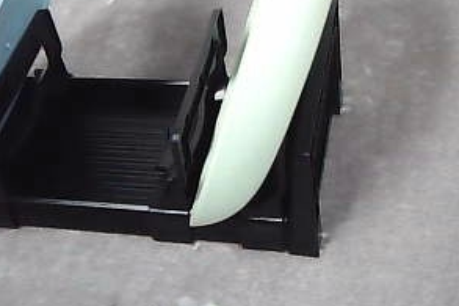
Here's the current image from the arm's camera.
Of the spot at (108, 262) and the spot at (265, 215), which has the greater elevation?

the spot at (265, 215)

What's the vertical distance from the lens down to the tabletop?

30.9 centimetres

